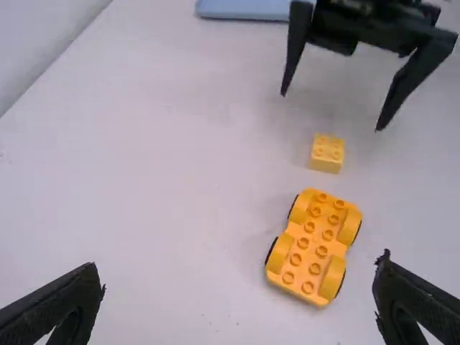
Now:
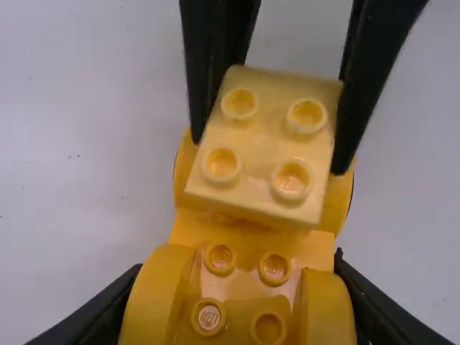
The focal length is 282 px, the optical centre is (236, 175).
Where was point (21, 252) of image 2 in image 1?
[206, 212]
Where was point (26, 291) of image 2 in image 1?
[211, 225]
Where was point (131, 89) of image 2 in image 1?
[237, 148]
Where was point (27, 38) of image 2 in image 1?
[184, 122]
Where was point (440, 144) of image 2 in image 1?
[373, 176]
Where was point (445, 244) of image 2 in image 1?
[370, 214]
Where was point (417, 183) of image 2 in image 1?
[362, 191]
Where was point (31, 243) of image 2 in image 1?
[208, 209]
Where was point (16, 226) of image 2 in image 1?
[201, 203]
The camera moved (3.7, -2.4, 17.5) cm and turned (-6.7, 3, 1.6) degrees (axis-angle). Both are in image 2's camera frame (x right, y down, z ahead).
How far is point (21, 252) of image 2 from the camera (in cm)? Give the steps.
Match in image 1: (206, 212)
Lens distortion: small
Corrected for the turn = (206, 212) rotated by (6.7, -3, -1.6) degrees = (192, 180)
Parallax in x = 192 - 21 = 171 px
Pixels from centre = 192 - 236 = -44 px
Depth = (focal length * move right - pixels from centre * move ahead) / parallax = (282 * 3.7 - (-44) * 17.5) / 171 = (1043.4 - (-770)) / 171 = 1813.4 / 171 = 10.6 cm
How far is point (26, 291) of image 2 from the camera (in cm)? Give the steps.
Match in image 1: (211, 225)
Lens distortion: small
Corrected for the turn = (211, 225) rotated by (6.7, -3, -1.6) degrees = (197, 193)
Parallax in x = 197 - 26 = 171 px
Pixels from centre = 197 - 236 = -39 px
Depth = (focal length * move right - pixels from centre * move ahead) / parallax = (282 * 3.7 - (-39) * 17.5) / 171 = (1043.4 - (-682.5)) / 171 = 1725.9 / 171 = 10.1 cm
